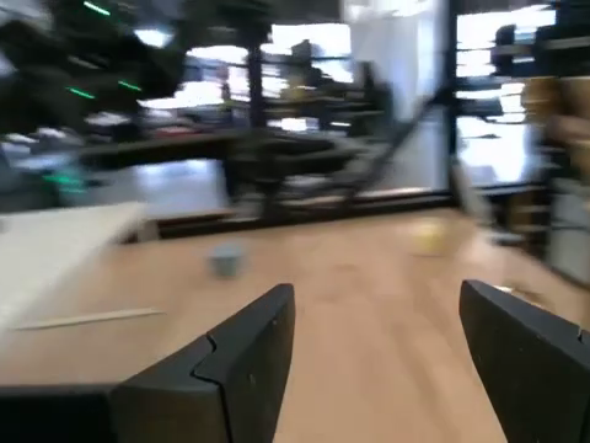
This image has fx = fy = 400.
Between the surface at (55, 171) and the surface at (435, 367), the lens is nearest to the surface at (435, 367).
Of the surface at (280, 388) and the surface at (58, 186), the one in front from the camera's view is the surface at (280, 388).
From where the picture was taken, the surface at (305, 222) is about 77.9 cm away.
The distance from the camera to the surface at (397, 187) comes out to 84.9 cm.
The z-distance from the camera to the surface at (16, 172) is 433.9 cm.
The distance separating the surface at (280, 388) and the surface at (435, 367) is roughly 30.6 cm.
